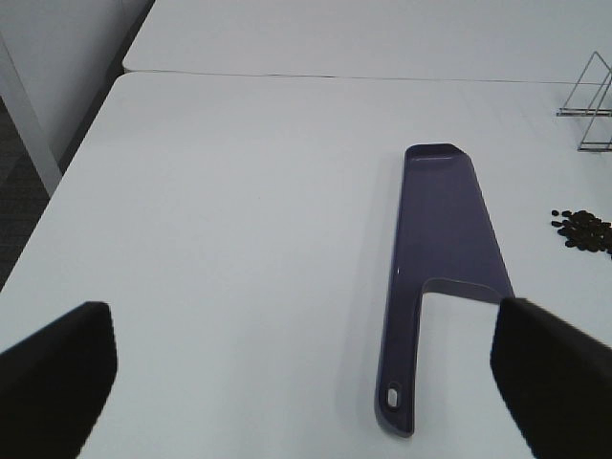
Q: i need the depth for the point at 396,16
A rough figure will do.
A: Close to 0.76 meters.
Q: Farther one, the point at 315,389 or the pale leg at pixel 29,120? It may not be in the frame, in which case answer 'skip'.
A: The farther one is the pale leg at pixel 29,120.
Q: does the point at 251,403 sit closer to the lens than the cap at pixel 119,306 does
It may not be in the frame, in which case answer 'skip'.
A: skip
